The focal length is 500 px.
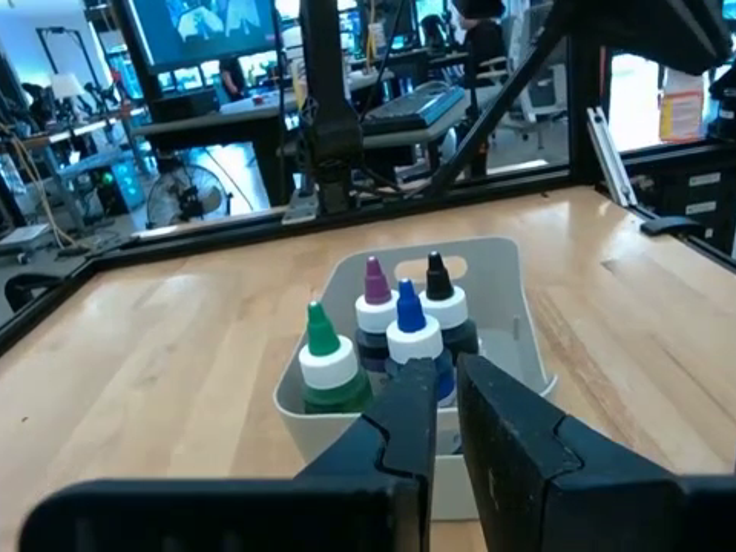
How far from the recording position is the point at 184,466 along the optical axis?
13.24 inches

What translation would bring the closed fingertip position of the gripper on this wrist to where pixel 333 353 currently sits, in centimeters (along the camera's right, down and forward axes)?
(-3.2, 1.7, 13.1)

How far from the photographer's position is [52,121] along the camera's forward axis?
413.0 centimetres

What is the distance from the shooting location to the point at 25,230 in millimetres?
4026

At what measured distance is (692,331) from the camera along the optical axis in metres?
0.357

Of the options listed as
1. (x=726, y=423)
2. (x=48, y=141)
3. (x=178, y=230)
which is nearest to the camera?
(x=726, y=423)

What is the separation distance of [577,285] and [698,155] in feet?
1.326

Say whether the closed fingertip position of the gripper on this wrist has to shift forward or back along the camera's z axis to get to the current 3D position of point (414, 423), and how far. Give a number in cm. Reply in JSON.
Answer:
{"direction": "back", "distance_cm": 3.6}

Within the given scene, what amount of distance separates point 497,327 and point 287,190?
81.1cm

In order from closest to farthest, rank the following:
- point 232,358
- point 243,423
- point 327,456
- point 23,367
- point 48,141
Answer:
point 327,456, point 243,423, point 232,358, point 23,367, point 48,141

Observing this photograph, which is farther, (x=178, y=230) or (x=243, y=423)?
(x=178, y=230)

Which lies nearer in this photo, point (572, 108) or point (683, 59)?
point (683, 59)

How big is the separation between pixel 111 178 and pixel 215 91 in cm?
362.9

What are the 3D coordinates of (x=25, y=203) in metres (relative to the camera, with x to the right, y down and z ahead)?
(-2.735, -0.581, 4.102)

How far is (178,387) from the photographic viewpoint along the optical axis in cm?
42.7

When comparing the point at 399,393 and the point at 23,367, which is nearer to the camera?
the point at 399,393

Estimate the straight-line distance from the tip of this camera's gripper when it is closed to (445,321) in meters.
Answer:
0.158

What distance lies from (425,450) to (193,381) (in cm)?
40.5

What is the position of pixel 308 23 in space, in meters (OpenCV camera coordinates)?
(-0.069, -0.297, 0.590)

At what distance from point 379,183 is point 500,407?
72.2cm

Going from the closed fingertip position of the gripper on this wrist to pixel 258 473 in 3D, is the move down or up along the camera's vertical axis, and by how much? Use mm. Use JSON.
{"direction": "down", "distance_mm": 105}

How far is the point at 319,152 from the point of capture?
684 mm

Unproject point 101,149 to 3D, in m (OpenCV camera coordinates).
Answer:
(-2.351, -1.120, 4.524)

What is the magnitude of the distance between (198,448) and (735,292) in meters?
0.438

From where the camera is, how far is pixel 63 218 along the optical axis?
420.1 cm

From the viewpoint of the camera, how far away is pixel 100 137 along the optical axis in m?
4.537

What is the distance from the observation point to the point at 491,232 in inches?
23.94
